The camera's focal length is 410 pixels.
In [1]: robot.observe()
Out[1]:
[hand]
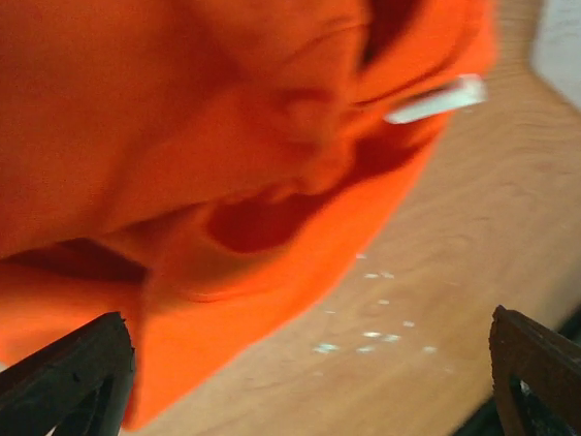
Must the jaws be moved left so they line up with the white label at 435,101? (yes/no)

no

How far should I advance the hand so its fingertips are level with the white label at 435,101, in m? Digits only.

0.045

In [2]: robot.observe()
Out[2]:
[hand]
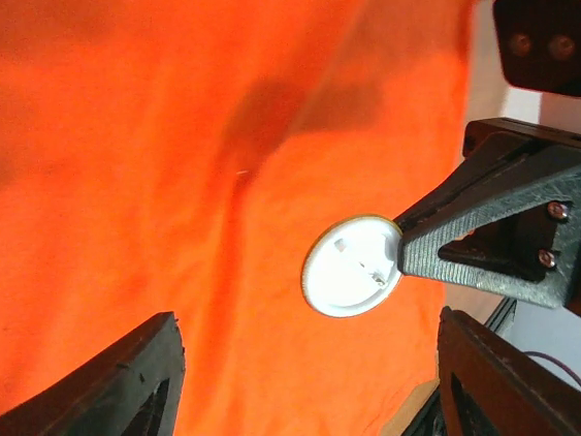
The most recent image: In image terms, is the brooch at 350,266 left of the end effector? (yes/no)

no

